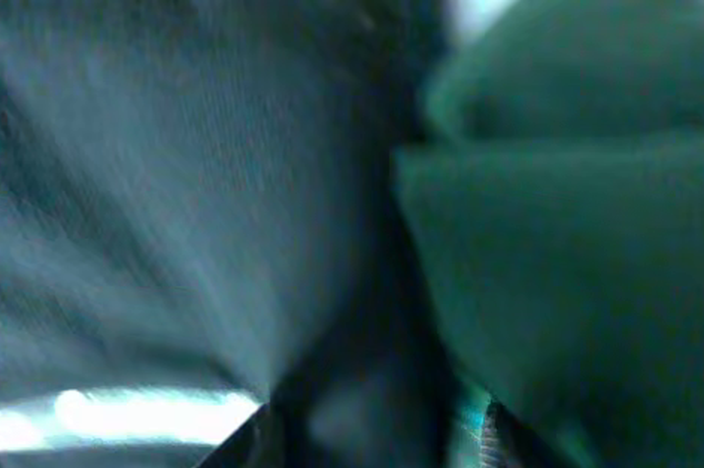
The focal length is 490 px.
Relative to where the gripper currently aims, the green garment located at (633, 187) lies 40 millimetres right and 51 millimetres up.
